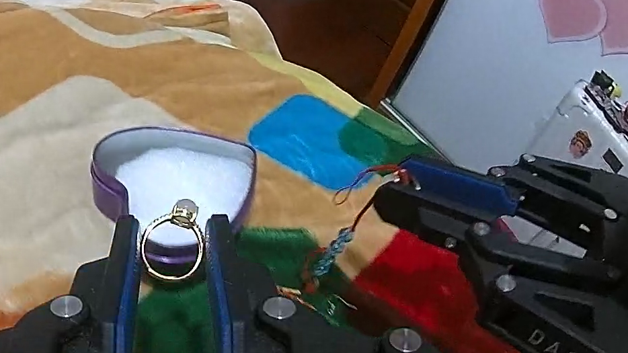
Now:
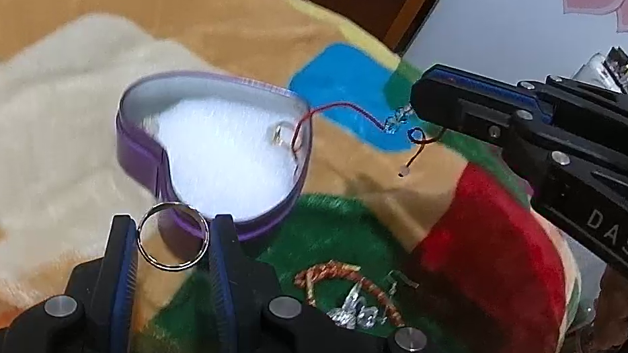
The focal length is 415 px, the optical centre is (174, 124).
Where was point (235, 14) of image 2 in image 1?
[204, 73]
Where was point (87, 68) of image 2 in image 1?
[71, 123]
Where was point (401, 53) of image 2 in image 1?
[391, 97]
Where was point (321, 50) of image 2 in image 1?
[281, 102]
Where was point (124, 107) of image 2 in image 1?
[97, 156]
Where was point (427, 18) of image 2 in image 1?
[415, 61]
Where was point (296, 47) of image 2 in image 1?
[259, 100]
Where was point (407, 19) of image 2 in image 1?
[396, 62]
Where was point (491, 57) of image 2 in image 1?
[478, 95]
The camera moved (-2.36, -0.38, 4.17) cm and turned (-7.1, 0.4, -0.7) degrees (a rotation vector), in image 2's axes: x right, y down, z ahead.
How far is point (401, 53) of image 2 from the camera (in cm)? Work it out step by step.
Same point in image 1: (391, 97)
Lens distortion: too large to triangulate
Estimated depth ≈ 118.6 cm
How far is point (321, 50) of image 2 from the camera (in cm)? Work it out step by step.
Same point in image 1: (281, 102)
Lens distortion: too large to triangulate
Estimated depth ≈ 30.5 cm
